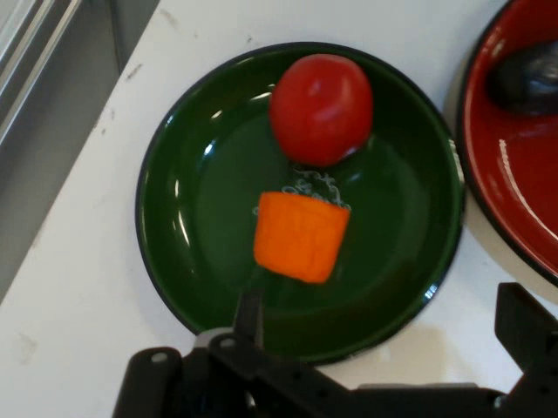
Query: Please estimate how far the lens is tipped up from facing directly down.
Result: Approx. 18°
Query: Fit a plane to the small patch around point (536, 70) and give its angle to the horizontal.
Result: Approx. 15°
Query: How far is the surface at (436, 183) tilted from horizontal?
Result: Approx. 56°
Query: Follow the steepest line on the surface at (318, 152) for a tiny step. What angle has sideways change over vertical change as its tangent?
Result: Approx. 18°
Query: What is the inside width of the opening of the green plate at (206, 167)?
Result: Approx. 21 cm
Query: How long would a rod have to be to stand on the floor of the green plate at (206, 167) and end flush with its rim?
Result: Approx. 3 cm
